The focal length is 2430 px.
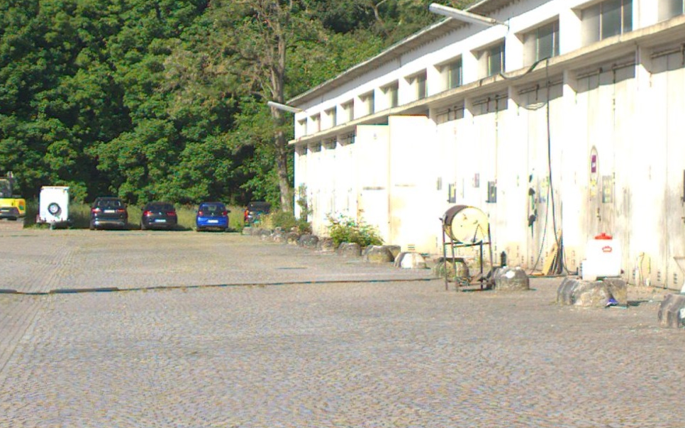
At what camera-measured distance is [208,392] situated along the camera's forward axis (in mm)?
18872

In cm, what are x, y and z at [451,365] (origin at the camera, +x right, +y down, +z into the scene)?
(94, 131, 2109)

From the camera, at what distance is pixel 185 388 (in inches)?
760

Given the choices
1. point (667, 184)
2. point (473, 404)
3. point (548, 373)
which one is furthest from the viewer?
point (667, 184)

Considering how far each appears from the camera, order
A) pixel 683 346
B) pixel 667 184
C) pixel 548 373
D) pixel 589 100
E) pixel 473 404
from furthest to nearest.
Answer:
1. pixel 589 100
2. pixel 667 184
3. pixel 683 346
4. pixel 548 373
5. pixel 473 404

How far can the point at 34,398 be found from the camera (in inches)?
738

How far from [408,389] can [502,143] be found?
36525mm

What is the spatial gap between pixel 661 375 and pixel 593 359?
73.6 inches

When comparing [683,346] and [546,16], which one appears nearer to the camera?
[683,346]

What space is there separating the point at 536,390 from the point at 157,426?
3.75m

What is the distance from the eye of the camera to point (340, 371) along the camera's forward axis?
67.3 feet

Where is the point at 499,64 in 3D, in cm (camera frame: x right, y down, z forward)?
(360, -340, 5586)

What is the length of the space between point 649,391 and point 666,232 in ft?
65.0

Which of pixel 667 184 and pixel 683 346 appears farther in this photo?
pixel 667 184

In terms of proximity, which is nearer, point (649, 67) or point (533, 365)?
point (533, 365)

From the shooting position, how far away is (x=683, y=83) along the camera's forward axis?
1474 inches

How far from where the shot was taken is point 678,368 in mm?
20465

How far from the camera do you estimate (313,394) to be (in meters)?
18.3

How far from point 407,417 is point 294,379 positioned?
3274mm

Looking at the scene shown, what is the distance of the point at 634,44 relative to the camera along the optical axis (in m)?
40.0

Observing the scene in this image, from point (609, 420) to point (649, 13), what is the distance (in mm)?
24709

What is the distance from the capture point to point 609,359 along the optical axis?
70.7 ft

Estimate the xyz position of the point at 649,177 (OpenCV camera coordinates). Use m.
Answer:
(4.99, -0.58, 39.73)
